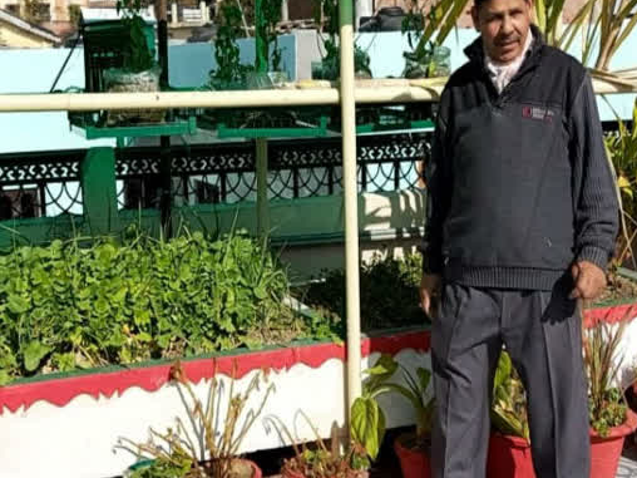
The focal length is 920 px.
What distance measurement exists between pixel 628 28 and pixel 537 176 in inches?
60.9

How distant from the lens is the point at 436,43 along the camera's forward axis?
4415mm

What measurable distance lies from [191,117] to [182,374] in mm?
1098

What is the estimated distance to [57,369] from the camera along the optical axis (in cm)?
337

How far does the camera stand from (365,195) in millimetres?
5772

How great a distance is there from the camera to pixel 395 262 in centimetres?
472

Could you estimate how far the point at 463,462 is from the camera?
3376mm

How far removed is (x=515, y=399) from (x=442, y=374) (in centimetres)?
62

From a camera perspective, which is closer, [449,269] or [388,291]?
[449,269]

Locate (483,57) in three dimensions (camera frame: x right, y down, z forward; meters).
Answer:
(0.58, -0.64, 3.28)

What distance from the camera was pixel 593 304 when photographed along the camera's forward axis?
419 cm

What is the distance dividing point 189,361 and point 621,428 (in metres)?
1.75

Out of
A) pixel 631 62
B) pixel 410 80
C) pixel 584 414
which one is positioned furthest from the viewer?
pixel 631 62

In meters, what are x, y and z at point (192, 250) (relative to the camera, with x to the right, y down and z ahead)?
(-0.52, 0.05, 3.76)

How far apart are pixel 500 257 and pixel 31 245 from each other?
1899 millimetres

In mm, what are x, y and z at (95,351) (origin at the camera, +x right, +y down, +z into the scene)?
(-841, 427, 3456)

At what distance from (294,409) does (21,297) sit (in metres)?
1.14

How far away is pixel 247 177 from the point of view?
6.27 meters

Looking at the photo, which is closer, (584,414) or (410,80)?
(584,414)

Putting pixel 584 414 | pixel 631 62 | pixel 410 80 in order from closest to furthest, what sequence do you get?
pixel 584 414 → pixel 410 80 → pixel 631 62

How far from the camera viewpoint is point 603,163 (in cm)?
320

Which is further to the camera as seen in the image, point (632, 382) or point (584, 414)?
point (632, 382)

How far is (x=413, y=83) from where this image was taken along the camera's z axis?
3819 mm
